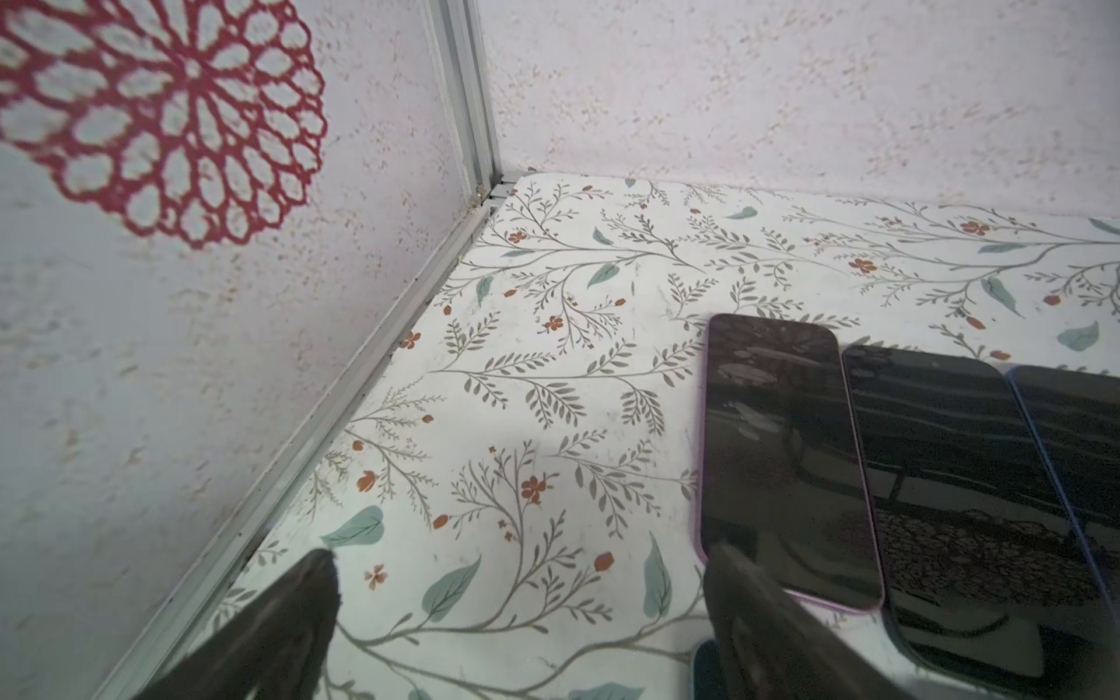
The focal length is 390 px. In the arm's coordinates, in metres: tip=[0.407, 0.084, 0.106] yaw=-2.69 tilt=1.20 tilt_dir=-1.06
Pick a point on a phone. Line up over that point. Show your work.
Phone: at (783, 492)
Going straight down, the gripper lands at: (558, 638)
Error right in the image ≈ 0.111 m
Error up in the image ≈ 0.050 m
Image right, in the arm's axes = (cos(yaw), sin(yaw)) = (cos(-2.69), sin(-2.69)) = (-0.900, -0.436)
Image up, in the arm's axes = (-sin(yaw), cos(yaw)) = (0.436, -0.900)
Move = error right · image right + error up · image up = 0.111 · (-0.900, -0.436) + 0.050 · (0.436, -0.900) = (-0.078, -0.093) m
New position = tip + move = (0.407, 0.084) + (-0.078, -0.093) = (0.329, -0.009) m
Length of the move = √((-0.078)² + (-0.093)²) = 0.121 m
Already lined up (within 0.02 m)? 0.121 ≥ 0.02, so no
